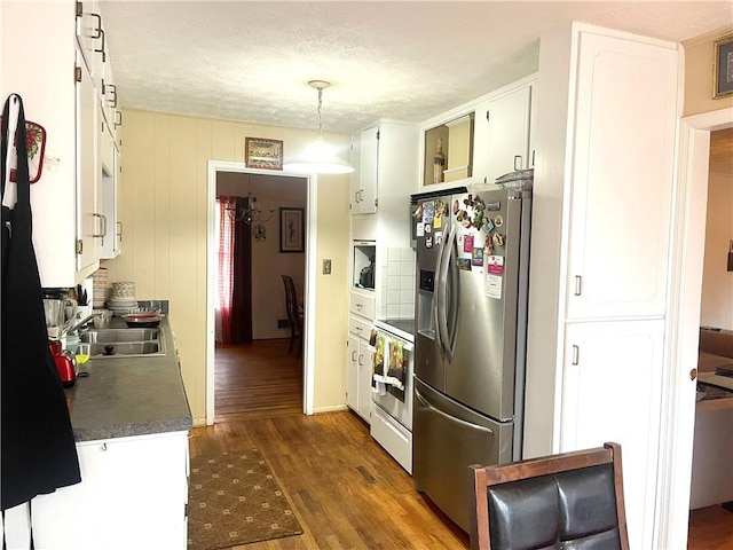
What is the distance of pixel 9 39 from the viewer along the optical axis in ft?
4.61

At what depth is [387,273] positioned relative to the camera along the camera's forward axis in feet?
12.9

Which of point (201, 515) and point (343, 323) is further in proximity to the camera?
point (343, 323)

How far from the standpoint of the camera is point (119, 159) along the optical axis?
3516 millimetres

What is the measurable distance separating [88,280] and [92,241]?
1.71 metres

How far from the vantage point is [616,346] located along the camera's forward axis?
227 centimetres

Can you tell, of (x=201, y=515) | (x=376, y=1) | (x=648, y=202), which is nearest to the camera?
(x=376, y=1)

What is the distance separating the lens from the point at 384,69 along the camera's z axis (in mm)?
2684

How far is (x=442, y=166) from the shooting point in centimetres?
374

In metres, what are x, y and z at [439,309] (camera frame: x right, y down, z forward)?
(0.37, 0.18, 2.70)

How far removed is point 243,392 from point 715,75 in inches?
169

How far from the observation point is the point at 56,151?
1464mm

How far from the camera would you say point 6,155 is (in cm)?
136

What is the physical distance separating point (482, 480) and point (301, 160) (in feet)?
7.20

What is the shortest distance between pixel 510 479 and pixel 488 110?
2.36 metres

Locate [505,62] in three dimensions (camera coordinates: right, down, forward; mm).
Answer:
(663, -1012, 2533)

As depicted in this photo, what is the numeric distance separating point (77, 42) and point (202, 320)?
9.15 feet

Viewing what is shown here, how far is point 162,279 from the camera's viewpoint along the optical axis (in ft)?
12.9

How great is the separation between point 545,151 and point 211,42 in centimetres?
153

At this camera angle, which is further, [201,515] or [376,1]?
[201,515]

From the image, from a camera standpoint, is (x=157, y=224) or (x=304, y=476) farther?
(x=157, y=224)

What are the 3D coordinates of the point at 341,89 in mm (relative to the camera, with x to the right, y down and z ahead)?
(-142, -1070, 3076)

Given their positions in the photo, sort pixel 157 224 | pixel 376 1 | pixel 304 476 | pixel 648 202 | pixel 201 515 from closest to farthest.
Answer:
pixel 376 1 < pixel 648 202 < pixel 201 515 < pixel 304 476 < pixel 157 224
